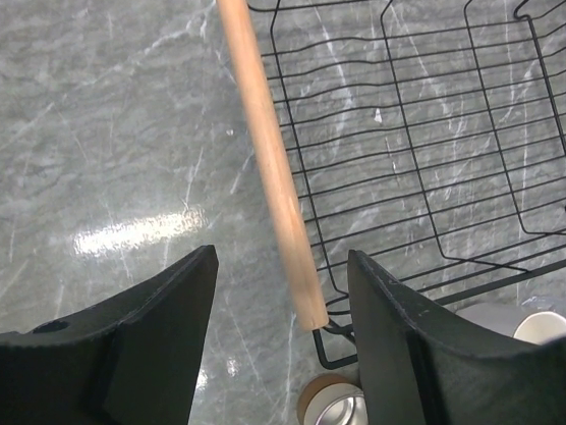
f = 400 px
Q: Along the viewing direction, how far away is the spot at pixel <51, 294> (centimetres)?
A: 38.8 centimeters.
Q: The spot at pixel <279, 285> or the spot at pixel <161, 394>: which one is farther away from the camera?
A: The spot at pixel <279, 285> sits farther back.
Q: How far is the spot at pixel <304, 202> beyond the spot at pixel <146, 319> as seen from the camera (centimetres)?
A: I'd say 35.8 centimeters.
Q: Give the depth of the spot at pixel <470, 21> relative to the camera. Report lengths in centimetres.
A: It's 51.2 centimeters away.
